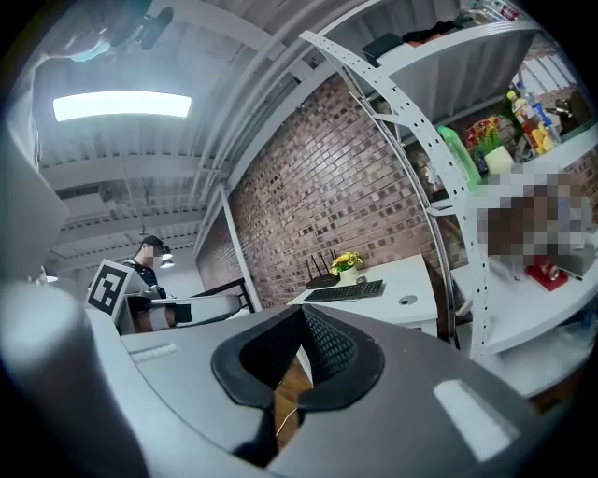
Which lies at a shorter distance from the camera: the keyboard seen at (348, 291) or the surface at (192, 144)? the keyboard seen at (348, 291)
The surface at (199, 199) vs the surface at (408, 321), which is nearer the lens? the surface at (408, 321)
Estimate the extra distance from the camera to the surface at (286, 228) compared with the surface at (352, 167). 535 millimetres
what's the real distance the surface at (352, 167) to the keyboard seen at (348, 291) 830 millimetres
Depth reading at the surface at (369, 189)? 878 millimetres
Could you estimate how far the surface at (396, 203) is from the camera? 780 millimetres
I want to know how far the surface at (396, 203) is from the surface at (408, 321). 710 millimetres
